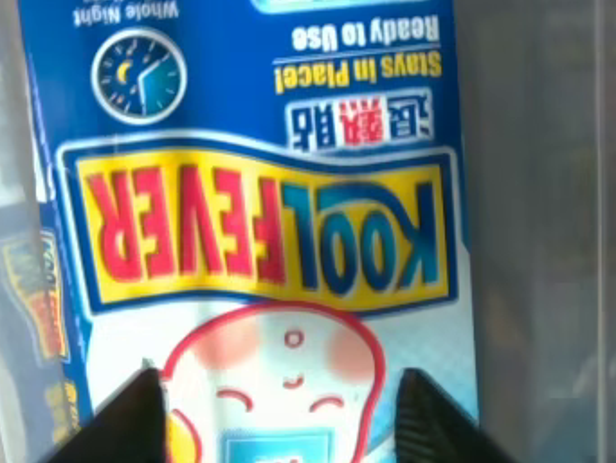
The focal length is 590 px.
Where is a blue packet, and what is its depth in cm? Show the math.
Position in the image: (245, 103)
Endpoints: (64, 262), (466, 233)
Size in the image = √((466 − 64)² + (262 − 233)²) = 403 px
Physical size ≈ 9.2 cm
Distance = focal length × physical size / size in the image = 590 × 9.2 / 403 = 13.5 cm
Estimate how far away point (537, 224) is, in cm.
19.6
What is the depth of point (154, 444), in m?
0.085
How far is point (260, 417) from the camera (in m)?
0.137
